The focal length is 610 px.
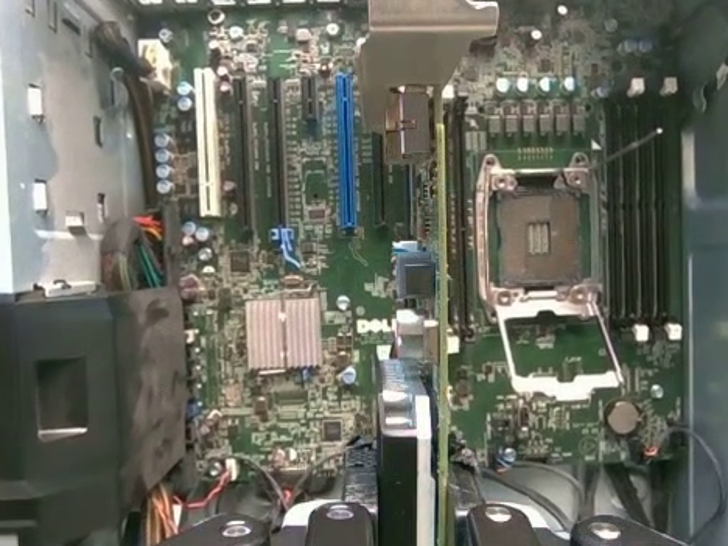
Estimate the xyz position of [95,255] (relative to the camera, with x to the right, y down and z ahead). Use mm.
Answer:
(-131, -8, 301)

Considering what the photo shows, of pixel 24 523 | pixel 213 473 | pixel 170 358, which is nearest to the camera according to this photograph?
pixel 24 523

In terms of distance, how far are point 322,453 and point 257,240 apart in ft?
0.450

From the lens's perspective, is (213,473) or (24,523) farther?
(213,473)

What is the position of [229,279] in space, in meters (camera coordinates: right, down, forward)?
(-0.081, 0.004, 0.374)

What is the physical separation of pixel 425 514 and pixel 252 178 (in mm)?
282

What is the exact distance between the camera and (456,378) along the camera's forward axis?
0.378 m

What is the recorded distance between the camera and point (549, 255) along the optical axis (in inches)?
14.73

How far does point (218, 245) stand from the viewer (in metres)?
0.373

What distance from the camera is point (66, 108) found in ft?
0.917

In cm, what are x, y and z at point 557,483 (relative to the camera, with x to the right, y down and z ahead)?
(12.5, 13.5, 38.9)

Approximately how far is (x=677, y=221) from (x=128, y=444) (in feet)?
1.098

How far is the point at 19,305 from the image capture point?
227mm

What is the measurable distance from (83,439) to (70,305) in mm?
54

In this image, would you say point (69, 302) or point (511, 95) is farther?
point (511, 95)

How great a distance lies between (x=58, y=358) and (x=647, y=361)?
32.9cm

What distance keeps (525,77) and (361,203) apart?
12.5 centimetres

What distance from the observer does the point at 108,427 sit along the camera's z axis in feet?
0.839

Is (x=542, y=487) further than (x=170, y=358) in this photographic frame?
Yes

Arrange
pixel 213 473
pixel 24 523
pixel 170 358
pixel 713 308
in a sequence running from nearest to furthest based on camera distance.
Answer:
pixel 24 523
pixel 170 358
pixel 713 308
pixel 213 473

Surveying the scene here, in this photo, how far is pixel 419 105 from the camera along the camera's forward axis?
137 mm

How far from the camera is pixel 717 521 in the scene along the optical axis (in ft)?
1.139

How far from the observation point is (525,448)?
38.0cm
